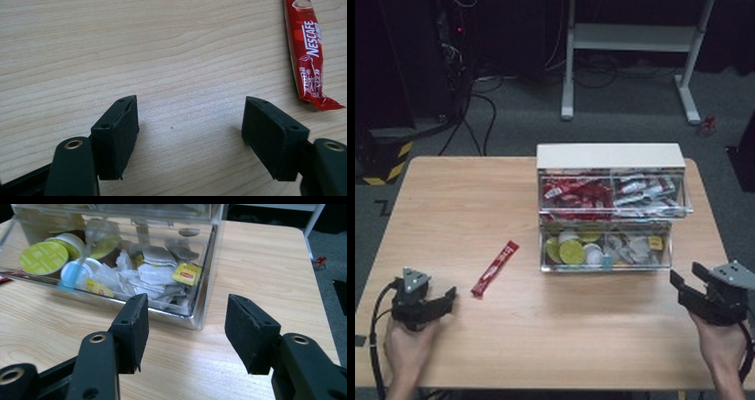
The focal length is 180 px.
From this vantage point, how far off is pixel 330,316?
102.4 centimetres
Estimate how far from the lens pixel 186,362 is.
20.8 centimetres
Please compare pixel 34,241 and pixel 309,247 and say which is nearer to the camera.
pixel 34,241
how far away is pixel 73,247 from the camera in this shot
23.1 centimetres
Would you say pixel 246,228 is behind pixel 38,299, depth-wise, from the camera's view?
yes
